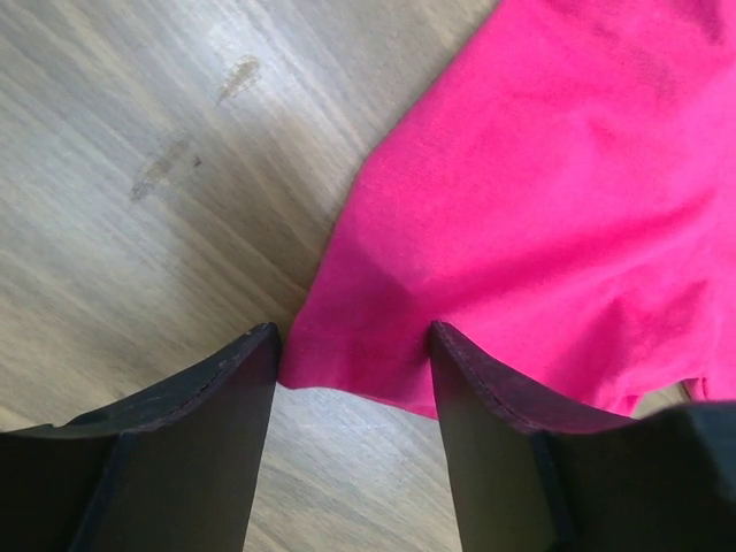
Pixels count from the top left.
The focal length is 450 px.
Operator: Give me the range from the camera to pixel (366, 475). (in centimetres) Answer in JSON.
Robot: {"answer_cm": 17.5}
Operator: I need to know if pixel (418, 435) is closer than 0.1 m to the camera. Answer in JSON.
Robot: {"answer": false}
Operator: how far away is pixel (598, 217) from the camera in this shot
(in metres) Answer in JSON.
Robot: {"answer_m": 0.162}
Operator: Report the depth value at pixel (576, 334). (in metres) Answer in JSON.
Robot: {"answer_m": 0.176}
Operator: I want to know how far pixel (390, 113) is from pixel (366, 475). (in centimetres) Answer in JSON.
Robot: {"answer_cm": 13.3}
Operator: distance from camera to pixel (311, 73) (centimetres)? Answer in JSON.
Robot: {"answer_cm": 13.0}
